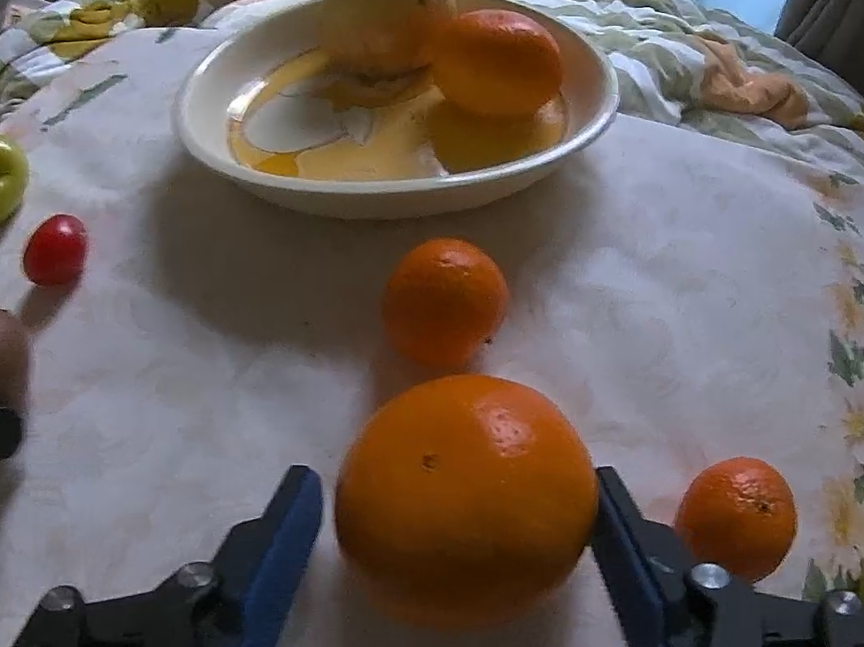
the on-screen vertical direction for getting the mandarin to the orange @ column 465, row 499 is down
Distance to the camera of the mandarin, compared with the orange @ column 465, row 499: farther.
